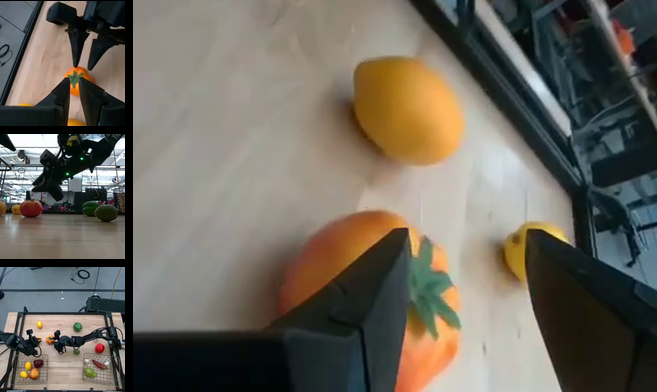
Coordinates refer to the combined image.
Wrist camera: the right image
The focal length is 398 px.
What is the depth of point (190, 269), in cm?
15.2
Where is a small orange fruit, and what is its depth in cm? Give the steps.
Position in the image: (408, 110)
Opposite edges: (353, 110), (462, 110)
Size in pixels = 462 − 353 = 109 px
Real size ≈ 6.8 cm
Depth = focal length × real size ÷ size in pixels = 398 × 6.8 ÷ 109 = 24.8 cm
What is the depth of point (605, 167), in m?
1.789
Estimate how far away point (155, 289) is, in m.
0.141
